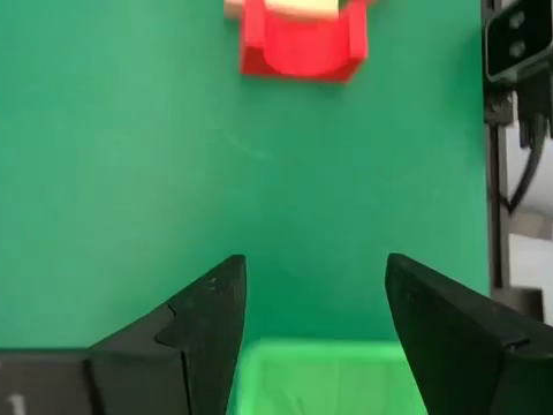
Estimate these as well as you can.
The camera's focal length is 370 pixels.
camera range to the point at (x=95, y=315): 16.6cm
the point at (x=347, y=257) vs the point at (x=62, y=263) closest: the point at (x=62, y=263)
real distance the point at (x=358, y=178) to the point at (x=62, y=263): 15.0cm
the point at (x=260, y=209) / the point at (x=251, y=153) distance: 2.9cm
